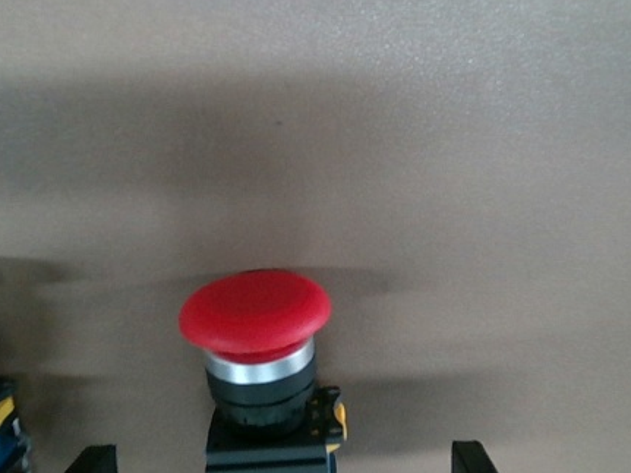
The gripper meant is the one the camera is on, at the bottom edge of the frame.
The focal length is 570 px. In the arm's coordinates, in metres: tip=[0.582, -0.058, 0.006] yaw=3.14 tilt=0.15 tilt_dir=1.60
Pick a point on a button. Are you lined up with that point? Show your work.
Button: pixel (258, 333)
Where the gripper would land: (285, 453)
Error right in the image: about -0.005 m
Error up in the image: about 0.043 m
Image right, in the arm's axes = (cos(yaw), sin(yaw)) = (cos(3.14), sin(3.14)) = (-1.000, 0.002)
Image up, in the arm's axes = (-sin(yaw), cos(yaw)) = (-0.002, -1.000)
Move = error right * image right + error up * image up = -0.005 * (-1.000, 0.002) + 0.043 * (-0.002, -1.000) = (0.005, -0.043) m
New position = tip + move = (0.582, -0.058) + (0.005, -0.043) = (0.587, -0.101) m
Length of the move = sqrt(0.005^2 + (-0.043)^2) = 0.043 m
Lined up (within 0.02 m)? 0.043 >= 0.02, so no
